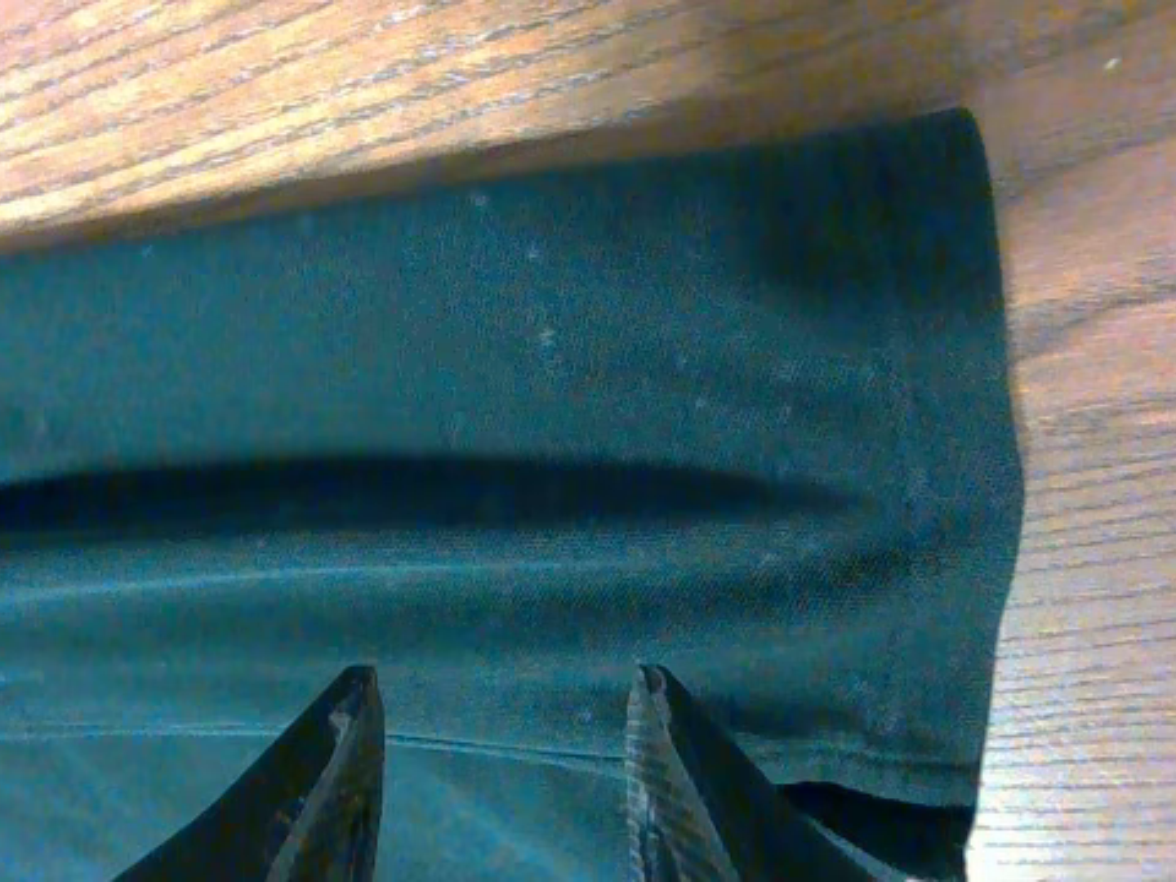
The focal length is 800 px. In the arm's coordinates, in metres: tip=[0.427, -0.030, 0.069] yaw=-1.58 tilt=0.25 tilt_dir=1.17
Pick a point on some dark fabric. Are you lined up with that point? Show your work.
Dark fabric: at (510, 437)
Spot straight below the gripper: (592, 490)
Offset right in the picture ≈ -0.018 m
Offset up in the picture ≈ 0.010 m
Picture right, in the arm's axes = (cos(yaw), sin(yaw)) = (cos(-1.58), sin(-1.58)) = (-0.009, -1.000)
Picture up, in the arm's axes = (-sin(yaw), cos(yaw)) = (1.000, -0.009)
Move = offset right × picture right + offset up × picture up = -0.018 × (-0.009, -1.000) + 0.010 × (1.000, -0.009) = (0.010, 0.018) m
Goal = tip + move = (0.427, -0.030) + (0.010, 0.018) = (0.437, -0.012) m
Length of the move = √(0.010² + 0.018²) = 0.021 m
Lined up (within 0.02 m)? 0.021 ≥ 0.02, so no
